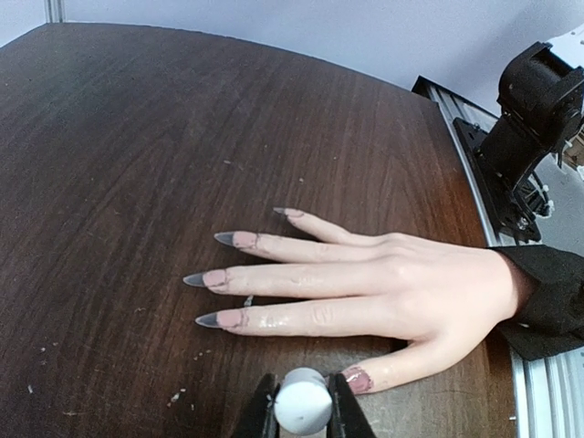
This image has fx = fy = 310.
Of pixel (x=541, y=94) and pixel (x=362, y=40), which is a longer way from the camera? pixel (x=362, y=40)
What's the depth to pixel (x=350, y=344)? roughly 154 millimeters
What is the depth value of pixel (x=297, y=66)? roughly 353 millimeters
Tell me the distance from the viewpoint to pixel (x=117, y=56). roughly 287 millimeters
